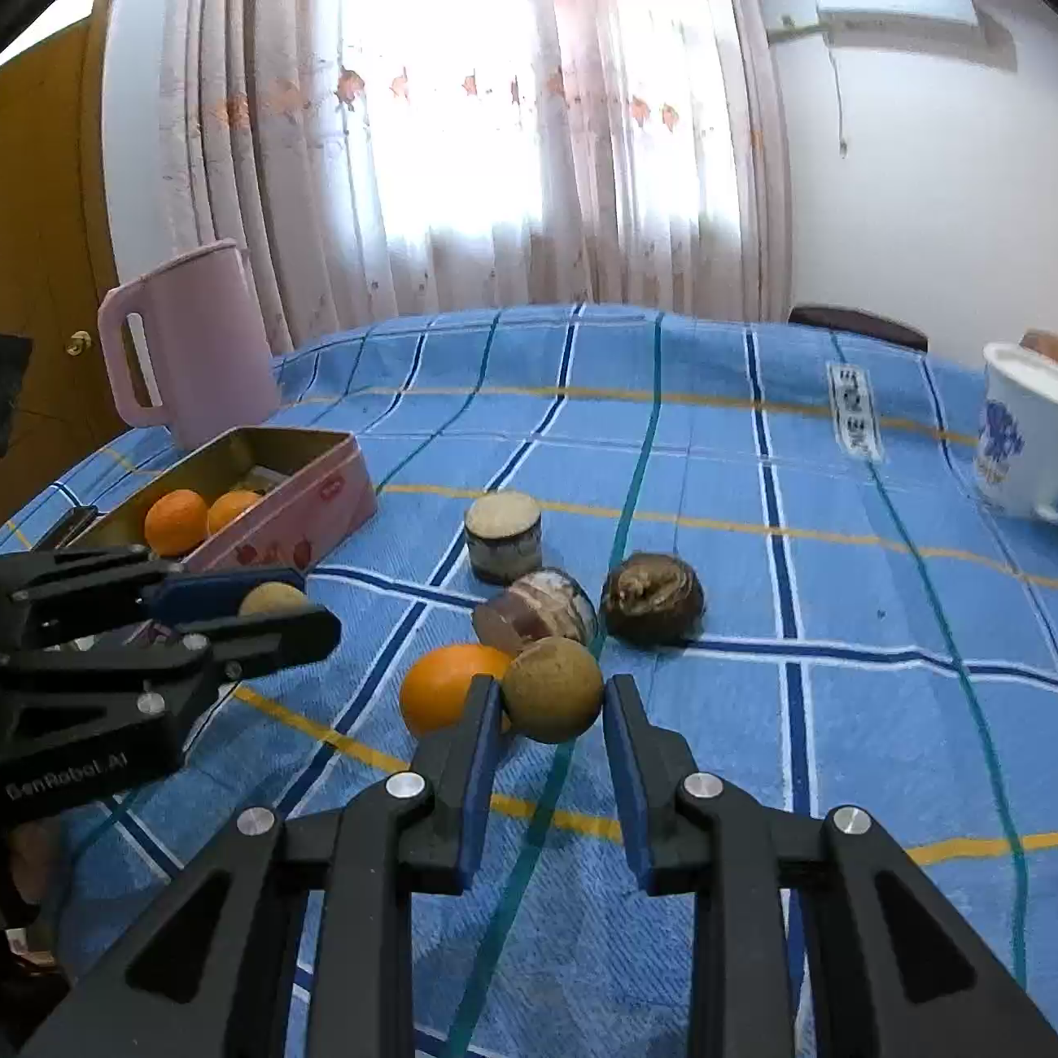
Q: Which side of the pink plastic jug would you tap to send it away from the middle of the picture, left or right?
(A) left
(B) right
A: (B)
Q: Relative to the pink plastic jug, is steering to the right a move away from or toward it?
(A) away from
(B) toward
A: (A)
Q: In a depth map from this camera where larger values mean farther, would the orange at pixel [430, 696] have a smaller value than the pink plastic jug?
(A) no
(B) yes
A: (B)
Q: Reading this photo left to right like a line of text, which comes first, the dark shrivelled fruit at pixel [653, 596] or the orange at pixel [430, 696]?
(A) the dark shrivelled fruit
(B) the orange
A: (B)
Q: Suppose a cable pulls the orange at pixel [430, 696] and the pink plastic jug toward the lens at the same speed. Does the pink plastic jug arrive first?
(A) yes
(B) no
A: (B)
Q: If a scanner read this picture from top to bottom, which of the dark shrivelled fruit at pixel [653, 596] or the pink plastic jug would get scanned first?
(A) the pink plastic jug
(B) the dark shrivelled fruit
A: (A)
